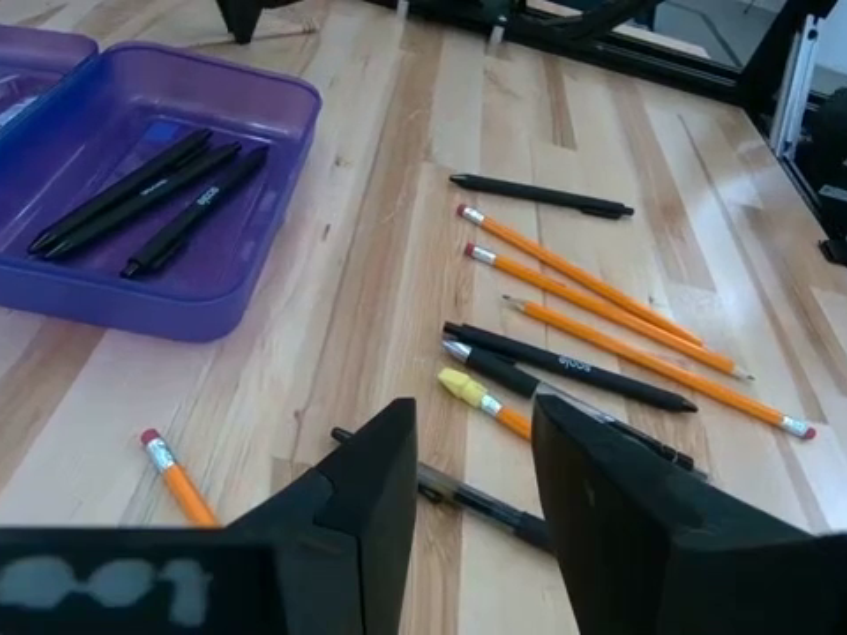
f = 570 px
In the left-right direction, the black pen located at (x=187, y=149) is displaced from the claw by 16 cm left.
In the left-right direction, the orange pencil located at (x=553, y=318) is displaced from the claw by 6 cm right.
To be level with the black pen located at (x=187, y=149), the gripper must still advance 27 cm.
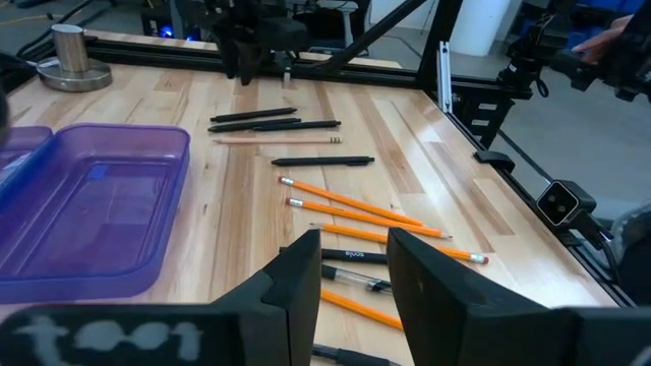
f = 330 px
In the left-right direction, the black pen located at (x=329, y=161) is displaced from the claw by 1 cm left.
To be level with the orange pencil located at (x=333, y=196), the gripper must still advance 27 cm.
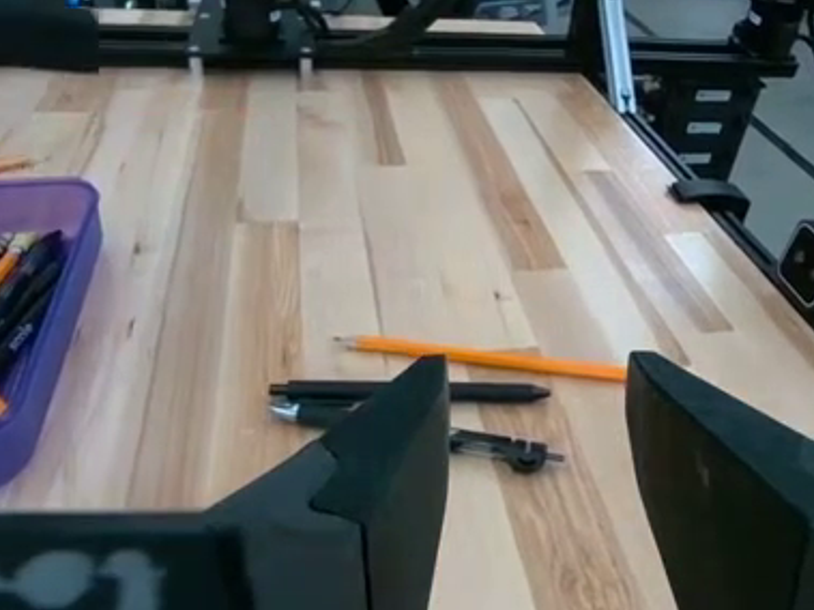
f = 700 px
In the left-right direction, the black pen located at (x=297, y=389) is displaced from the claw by 10 cm left.
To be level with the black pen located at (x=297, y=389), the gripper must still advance 21 cm.
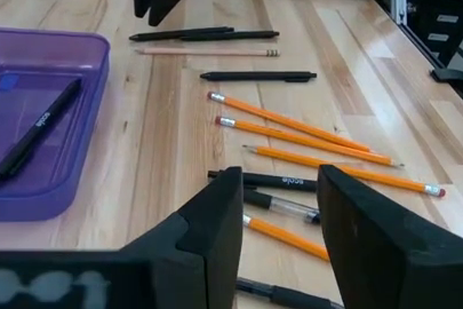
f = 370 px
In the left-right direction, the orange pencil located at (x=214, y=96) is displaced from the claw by 5 cm left.
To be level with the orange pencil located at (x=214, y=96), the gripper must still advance 29 cm.
